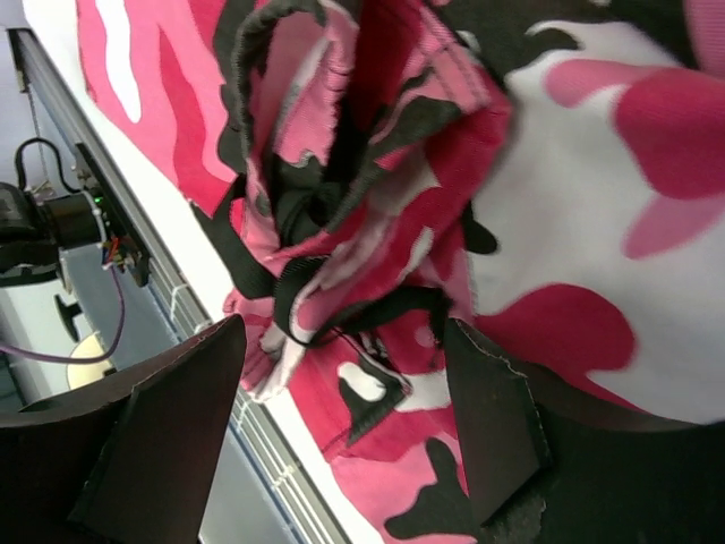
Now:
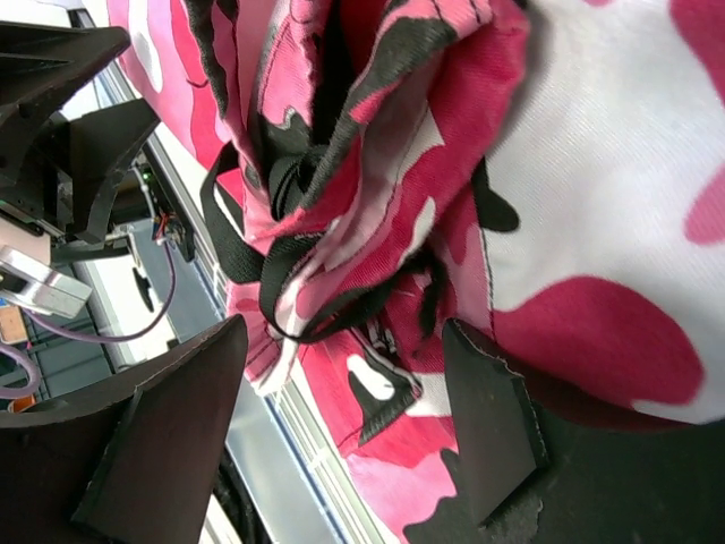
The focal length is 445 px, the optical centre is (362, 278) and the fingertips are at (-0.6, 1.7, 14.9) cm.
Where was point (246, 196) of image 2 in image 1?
[247, 222]
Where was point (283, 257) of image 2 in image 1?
[295, 276]
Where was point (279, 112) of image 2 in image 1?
[295, 154]
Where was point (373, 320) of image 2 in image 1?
[366, 330]
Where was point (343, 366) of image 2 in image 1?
[334, 374]
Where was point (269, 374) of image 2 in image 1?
[264, 383]
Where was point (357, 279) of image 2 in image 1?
[360, 294]
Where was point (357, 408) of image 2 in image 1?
[345, 411]
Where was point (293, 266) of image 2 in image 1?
[303, 284]
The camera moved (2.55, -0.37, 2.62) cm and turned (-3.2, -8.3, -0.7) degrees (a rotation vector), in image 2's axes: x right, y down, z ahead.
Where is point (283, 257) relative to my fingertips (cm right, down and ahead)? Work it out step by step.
Same point in image 1: (295, 276)
Lens distortion: small
With the camera's turn undone = (295, 276) rotated by (3.2, 8.3, 0.7) degrees = (360, 251)
Parallax in x = 360 - 283 = 77 px
Pixels from centre = 360 - 362 = -2 px
Depth = (focal length · move right - pixels from centre · move ahead) / parallax = (445 · 2.55 - (-2) · 2.62) / 77 = (1134.75 - (-5.24)) / 77 = 1139.99 / 77 = 14.8 cm
Right of the camera = (x - centre x) · depth / focal length = (283 - 362) · 14.8 / 445 = -2.6 cm
Down from the camera = (y - centre y) · depth / focal length = (257 - 278) · 14.8 / 445 = -0.7 cm
From the fingertips = (right, down, depth) - fingertips = (-2.6, -0.7, 14.8) - (-0.6, 1.7, 14.9) = (-2.0, -2.4, -0.1) cm
Between the fingers? no
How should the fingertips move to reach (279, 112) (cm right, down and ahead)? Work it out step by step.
Same point in image 1: (295, 154)
Lens distortion: small
With the camera's turn undone = (295, 154) rotated by (3.2, 8.3, 0.7) degrees = (361, 128)
Parallax in x = 361 - 279 = 82 px
Pixels from centre = 361 - 362 = -1 px
Depth = (focal length · move right - pixels from centre · move ahead) / parallax = (445 · 2.55 - (-1) · 2.62) / 82 = (1134.75 - (-2.62)) / 82 = 1137.37 / 82 = 13.9 cm
Right of the camera = (x - centre x) · depth / focal length = (279 - 362) · 13.9 / 445 = -2.6 cm
Down from the camera = (y - centre y) · depth / focal length = (112 - 278) · 13.9 / 445 = -5.2 cm
From the fingertips = (right, down, depth) - fingertips = (-2.6, -5.2, 13.9) - (-0.6, 1.7, 14.9) = (-2.0, -6.9, -1.0) cm
Between the fingers? no
